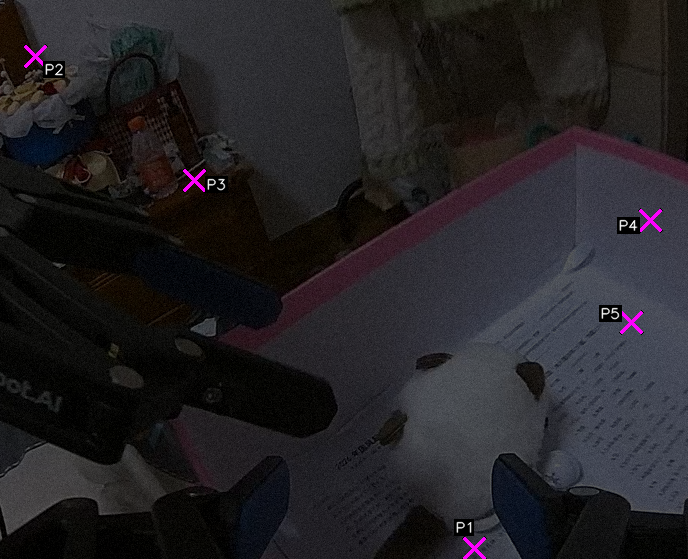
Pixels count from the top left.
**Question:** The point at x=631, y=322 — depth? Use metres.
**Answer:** ~0.329 meters

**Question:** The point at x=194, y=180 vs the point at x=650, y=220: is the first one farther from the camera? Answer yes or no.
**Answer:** yes

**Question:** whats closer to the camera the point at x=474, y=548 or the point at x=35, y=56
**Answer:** the point at x=474, y=548

